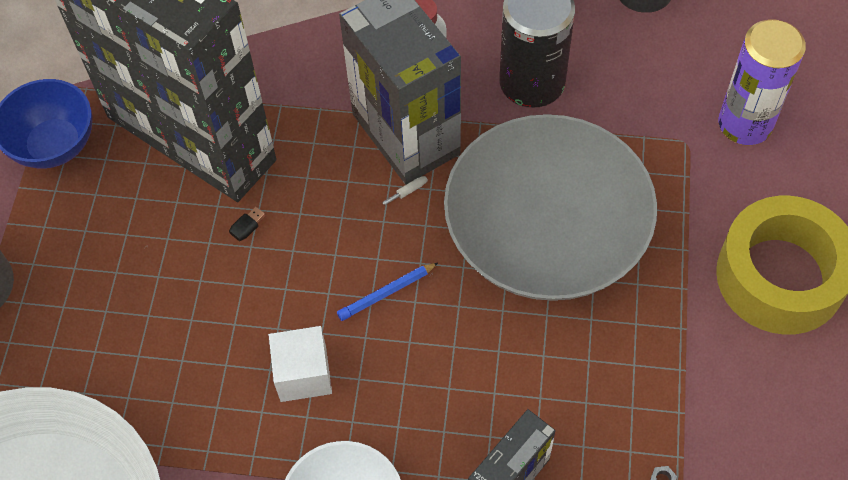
Distance, the bowl near 550,207 to the box near 403,84? No need to be exact.
Answer: 0.21 m
Let me know the depth of the box near 403,84. No need to be exact.
Answer: 1.04 m
Is the plug near 407,189 at less than 0.6 m from the camera?
Answer: No
